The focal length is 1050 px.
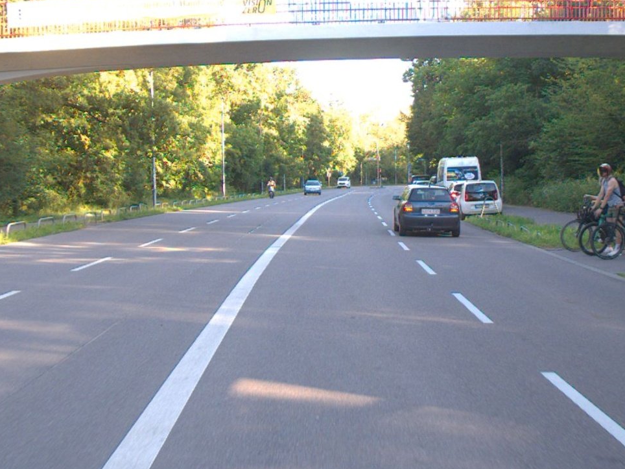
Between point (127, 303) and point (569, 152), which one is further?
point (569, 152)

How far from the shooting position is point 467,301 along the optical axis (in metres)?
13.3

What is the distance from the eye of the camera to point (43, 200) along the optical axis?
42.0m

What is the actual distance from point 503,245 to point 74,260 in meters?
10.6

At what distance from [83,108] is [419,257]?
33.2m

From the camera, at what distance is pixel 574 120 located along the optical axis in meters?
42.8

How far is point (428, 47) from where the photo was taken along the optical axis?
106ft

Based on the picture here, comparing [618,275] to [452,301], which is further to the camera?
[618,275]

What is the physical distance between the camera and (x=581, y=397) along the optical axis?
7.54 metres

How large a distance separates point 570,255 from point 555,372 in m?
13.3

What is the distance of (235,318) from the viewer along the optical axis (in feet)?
37.9

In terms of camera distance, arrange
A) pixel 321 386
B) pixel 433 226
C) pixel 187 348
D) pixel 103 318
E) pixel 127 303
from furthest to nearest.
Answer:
pixel 433 226
pixel 127 303
pixel 103 318
pixel 187 348
pixel 321 386

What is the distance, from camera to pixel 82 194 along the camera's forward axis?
5411 centimetres

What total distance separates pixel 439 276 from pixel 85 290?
5.79 meters

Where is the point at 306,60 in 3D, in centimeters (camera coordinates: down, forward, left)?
(-536, 3351, 20)

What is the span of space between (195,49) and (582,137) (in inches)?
713

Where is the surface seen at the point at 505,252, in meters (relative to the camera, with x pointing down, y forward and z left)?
(0.37, 22.67, -4.18)

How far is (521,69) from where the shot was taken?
5551cm

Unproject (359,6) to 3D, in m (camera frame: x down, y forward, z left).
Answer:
(-6.58, 31.47, -1.42)

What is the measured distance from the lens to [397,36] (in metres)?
31.4

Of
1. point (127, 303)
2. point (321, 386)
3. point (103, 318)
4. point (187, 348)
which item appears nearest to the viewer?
point (321, 386)

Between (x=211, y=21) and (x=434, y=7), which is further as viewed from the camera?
(x=211, y=21)

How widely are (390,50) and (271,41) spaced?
3.84m
